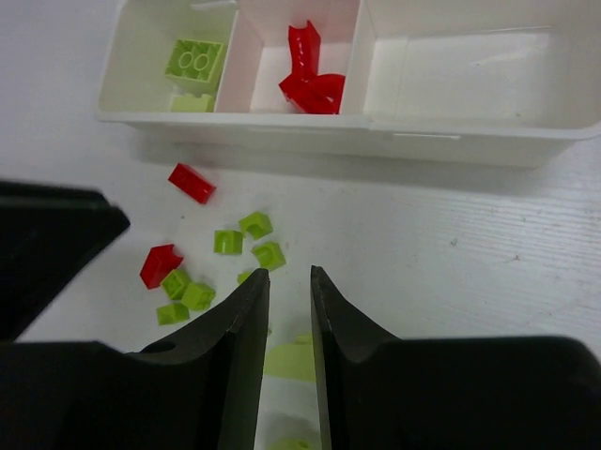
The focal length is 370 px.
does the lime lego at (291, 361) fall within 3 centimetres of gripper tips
no

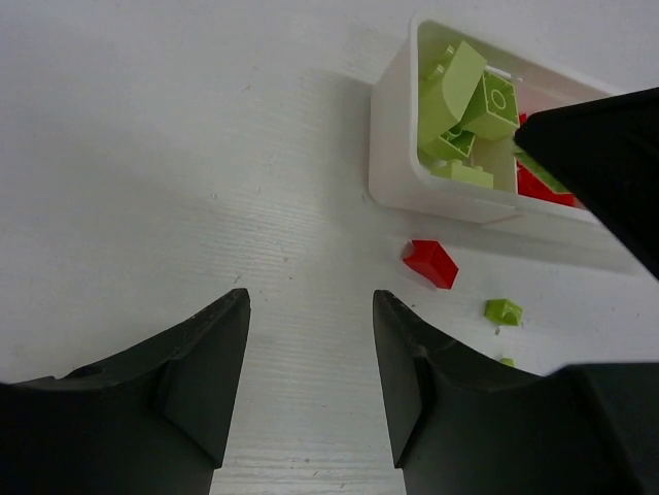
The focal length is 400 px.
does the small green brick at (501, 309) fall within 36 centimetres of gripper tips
yes

